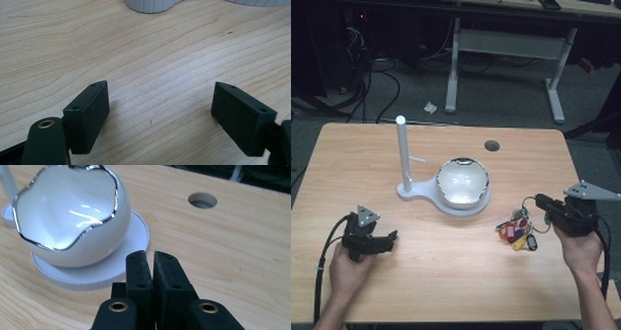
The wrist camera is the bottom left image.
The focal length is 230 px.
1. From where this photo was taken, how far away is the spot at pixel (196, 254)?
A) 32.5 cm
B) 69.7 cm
A
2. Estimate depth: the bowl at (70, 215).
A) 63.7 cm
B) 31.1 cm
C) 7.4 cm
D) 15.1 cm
B
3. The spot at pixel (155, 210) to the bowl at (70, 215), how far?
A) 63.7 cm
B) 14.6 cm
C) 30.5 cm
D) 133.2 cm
B
